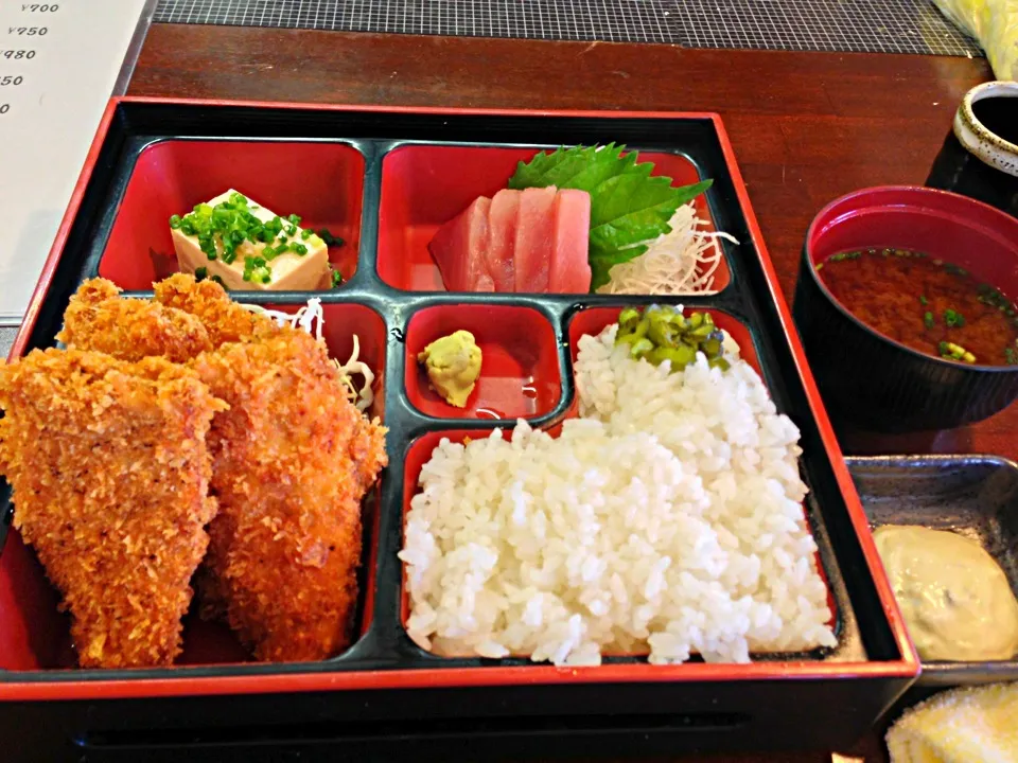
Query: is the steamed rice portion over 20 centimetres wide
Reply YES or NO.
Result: NO
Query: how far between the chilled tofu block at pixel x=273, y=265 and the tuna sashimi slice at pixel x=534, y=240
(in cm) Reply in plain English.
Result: Approximately 9.7 centimetres.
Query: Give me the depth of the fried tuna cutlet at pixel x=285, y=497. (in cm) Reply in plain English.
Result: Its depth is about 27.9 centimetres.
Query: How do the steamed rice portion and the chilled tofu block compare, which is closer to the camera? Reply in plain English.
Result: Pretty sure it's the steamed rice portion.
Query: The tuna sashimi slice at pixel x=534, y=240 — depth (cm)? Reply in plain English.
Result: Looks like 38.3 centimetres.
